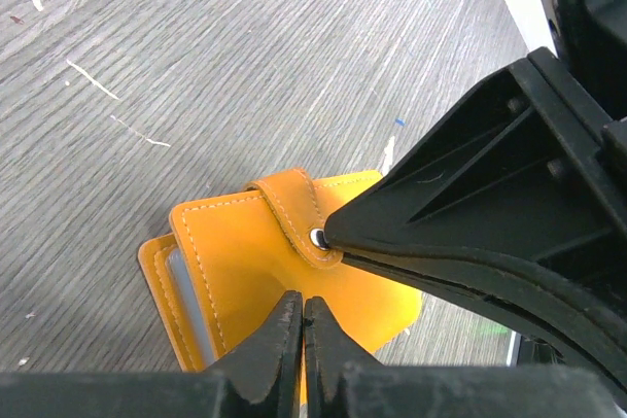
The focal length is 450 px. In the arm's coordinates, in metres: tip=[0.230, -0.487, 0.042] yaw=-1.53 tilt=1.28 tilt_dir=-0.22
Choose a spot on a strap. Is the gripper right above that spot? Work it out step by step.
Strap: pixel (285, 187)
Going straight down, the gripper lands at: (301, 303)
Error right in the picture ≈ -0.006 m
Error up in the picture ≈ 0.040 m
Picture right, in the arm's axes = (cos(yaw), sin(yaw)) = (cos(-1.53), sin(-1.53)) = (0.041, -0.999)
Picture up, in the arm's axes = (-sin(yaw), cos(yaw)) = (0.999, 0.041)
Move = error right × picture right + error up × picture up = -0.006 × (0.041, -0.999) + 0.040 × (0.999, 0.041) = (0.040, 0.008) m
New position = tip + move = (0.230, -0.487) + (0.040, 0.008) = (0.270, -0.479) m
Length of the move = √(0.040² + 0.008²) = 0.041 m
Lined up (within 0.02 m)? 0.041 ≥ 0.02, so no
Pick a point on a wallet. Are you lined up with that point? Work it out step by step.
Wallet: pixel (249, 257)
Going straight down, the gripper lands at: (301, 303)
Error right in the picture ≈ -0.019 m
Error up in the picture ≈ 0.013 m
Picture right, in the arm's axes = (cos(yaw), sin(yaw)) = (cos(-1.53), sin(-1.53)) = (0.041, -0.999)
Picture up, in the arm's axes = (-sin(yaw), cos(yaw)) = (0.999, 0.041)
Move = error right × picture right + error up × picture up = -0.019 × (0.041, -0.999) + 0.013 × (0.999, 0.041) = (0.012, 0.020) m
New position = tip + move = (0.230, -0.487) + (0.012, 0.020) = (0.242, -0.467) m
Length of the move = √(0.012² + 0.020²) = 0.023 m
Lined up (within 0.02 m)? 0.023 ≥ 0.02, so no
